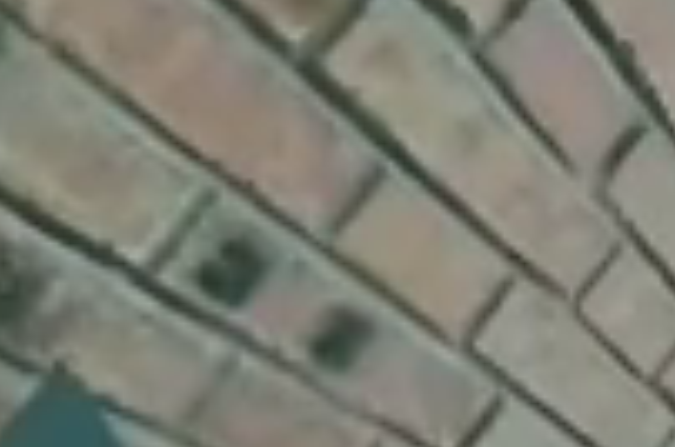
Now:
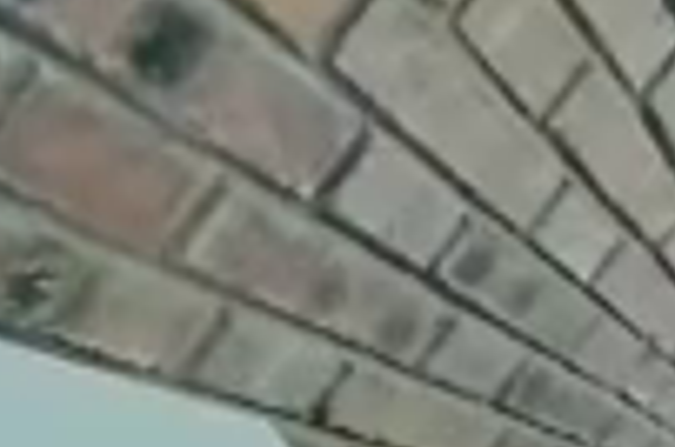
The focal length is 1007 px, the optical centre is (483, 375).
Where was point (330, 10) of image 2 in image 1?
[472, 305]
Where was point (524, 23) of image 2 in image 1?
[636, 302]
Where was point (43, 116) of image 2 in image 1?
[241, 396]
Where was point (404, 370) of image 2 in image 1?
out of view
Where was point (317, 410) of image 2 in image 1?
out of view
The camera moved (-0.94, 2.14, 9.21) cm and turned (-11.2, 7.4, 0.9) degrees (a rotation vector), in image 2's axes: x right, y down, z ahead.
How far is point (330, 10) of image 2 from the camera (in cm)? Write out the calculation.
Match in image 1: (472, 305)
Lens distortion: too large to triangulate
Estimated depth ≈ 44.4 cm
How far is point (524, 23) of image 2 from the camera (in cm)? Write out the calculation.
Match in image 1: (636, 302)
Lens distortion: too large to triangulate
Estimated depth ≈ 53.8 cm
